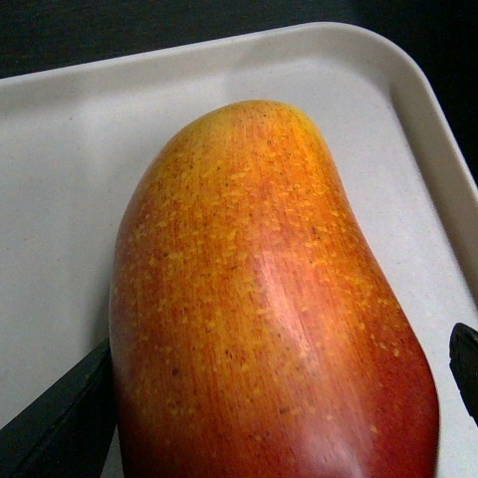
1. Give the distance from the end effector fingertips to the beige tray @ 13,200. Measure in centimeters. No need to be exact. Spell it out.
Ten centimetres
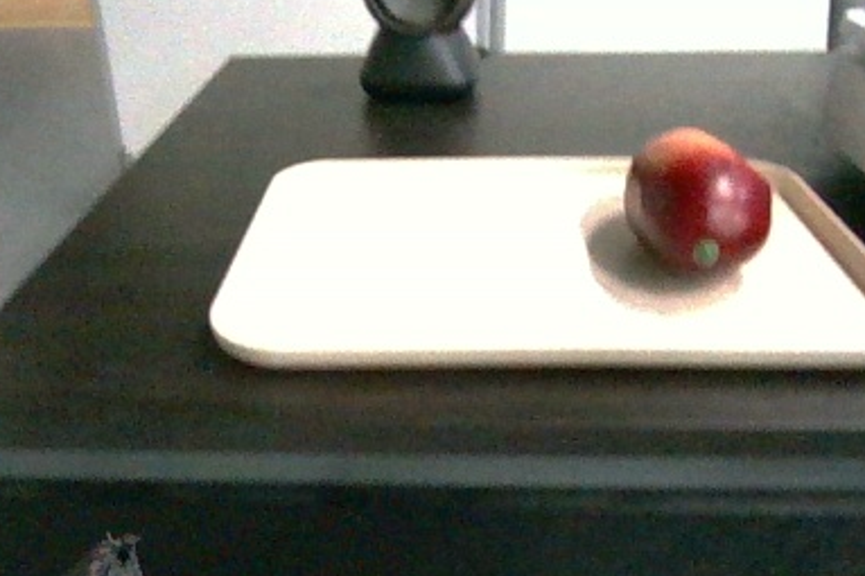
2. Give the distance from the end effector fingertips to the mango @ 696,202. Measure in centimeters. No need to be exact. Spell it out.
Thirty-four centimetres
